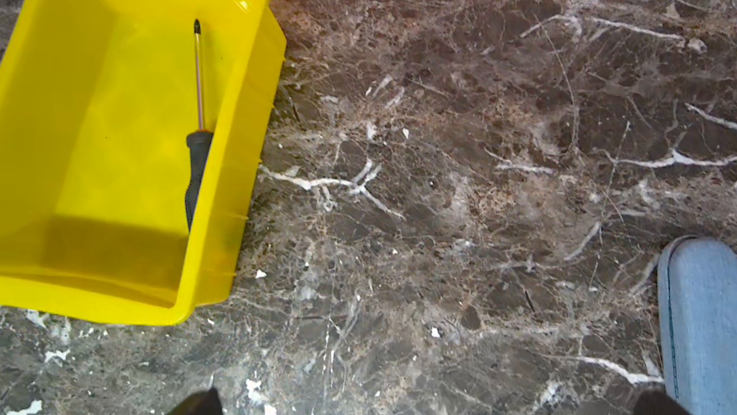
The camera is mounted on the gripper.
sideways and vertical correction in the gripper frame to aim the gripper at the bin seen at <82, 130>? left by 287 mm; down by 39 mm
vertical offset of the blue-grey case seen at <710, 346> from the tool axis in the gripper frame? down by 145 mm
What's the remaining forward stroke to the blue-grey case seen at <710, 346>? 146 mm
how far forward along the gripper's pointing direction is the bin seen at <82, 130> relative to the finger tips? 272 mm
